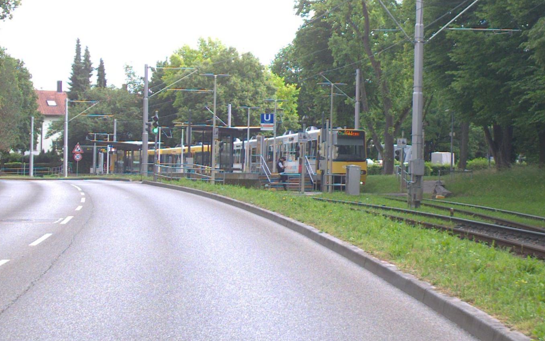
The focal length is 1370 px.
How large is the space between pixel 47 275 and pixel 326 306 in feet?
15.2

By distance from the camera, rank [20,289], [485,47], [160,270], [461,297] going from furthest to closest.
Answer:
[485,47], [160,270], [20,289], [461,297]

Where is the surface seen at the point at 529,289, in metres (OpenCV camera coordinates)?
(2.36, 1.08, 12.63)

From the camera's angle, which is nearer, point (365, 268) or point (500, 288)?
point (500, 288)

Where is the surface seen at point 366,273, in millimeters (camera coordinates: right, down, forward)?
(1121, 1221, 16391)

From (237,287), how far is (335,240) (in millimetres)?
6633

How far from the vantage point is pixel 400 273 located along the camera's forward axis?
50.1ft

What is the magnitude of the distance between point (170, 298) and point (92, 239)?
9505mm

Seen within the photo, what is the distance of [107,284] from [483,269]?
13.6 feet

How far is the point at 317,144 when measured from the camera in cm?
6270

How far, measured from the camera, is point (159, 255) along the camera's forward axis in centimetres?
1928

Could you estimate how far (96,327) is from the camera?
11.6 m

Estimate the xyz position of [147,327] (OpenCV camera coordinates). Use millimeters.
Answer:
(-1054, 1317, 11587)

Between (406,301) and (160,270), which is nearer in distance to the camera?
(406,301)

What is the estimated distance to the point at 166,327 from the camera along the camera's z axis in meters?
11.6

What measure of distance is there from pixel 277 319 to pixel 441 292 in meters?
1.89

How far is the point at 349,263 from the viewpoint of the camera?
17.9m

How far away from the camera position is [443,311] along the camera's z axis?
12.6m

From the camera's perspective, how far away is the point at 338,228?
2327 cm

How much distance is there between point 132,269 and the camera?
17.1 metres

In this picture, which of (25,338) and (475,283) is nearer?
(25,338)

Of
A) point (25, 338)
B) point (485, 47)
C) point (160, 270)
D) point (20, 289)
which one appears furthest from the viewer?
point (485, 47)

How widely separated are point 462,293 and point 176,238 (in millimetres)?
10726
